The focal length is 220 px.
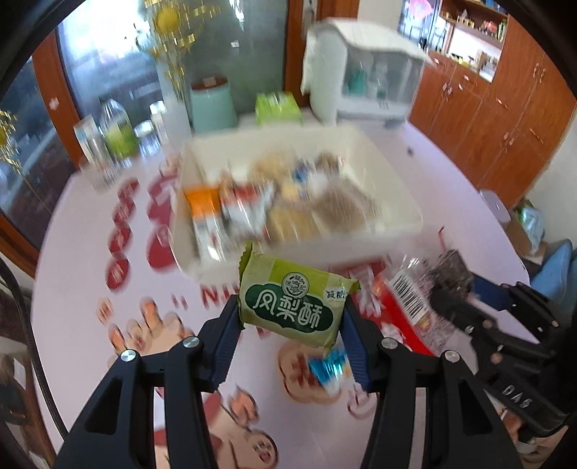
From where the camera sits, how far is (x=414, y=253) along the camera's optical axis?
32.9 centimetres

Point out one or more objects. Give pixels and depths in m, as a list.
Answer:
- green box [277,106]: 0.431 m
- mint-green pot [212,105]: 0.404 m
- white cabinet [364,68]: 0.359 m
- white snack bin [393,187]: 0.304 m

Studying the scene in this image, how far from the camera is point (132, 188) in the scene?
1.256ft

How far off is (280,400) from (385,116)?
610 mm

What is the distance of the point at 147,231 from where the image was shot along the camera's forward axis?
1.076ft

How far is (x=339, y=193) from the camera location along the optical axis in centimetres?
32.5

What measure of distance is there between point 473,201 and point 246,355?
2.021 feet

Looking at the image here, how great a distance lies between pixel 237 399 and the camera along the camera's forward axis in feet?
0.696

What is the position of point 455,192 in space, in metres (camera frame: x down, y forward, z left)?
(-0.132, 0.427, -0.422)

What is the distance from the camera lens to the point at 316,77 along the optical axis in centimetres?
43.2

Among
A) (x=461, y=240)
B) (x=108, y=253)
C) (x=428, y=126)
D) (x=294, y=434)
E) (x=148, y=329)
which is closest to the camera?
(x=294, y=434)

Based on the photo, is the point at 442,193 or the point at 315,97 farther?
the point at 315,97

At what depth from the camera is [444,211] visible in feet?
1.268

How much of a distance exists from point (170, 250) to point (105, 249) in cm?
14.9

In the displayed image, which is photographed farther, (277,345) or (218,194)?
(218,194)

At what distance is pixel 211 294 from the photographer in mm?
281

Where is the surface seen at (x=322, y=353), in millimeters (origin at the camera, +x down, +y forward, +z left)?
(133, 248, -44)

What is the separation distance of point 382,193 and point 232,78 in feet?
1.606
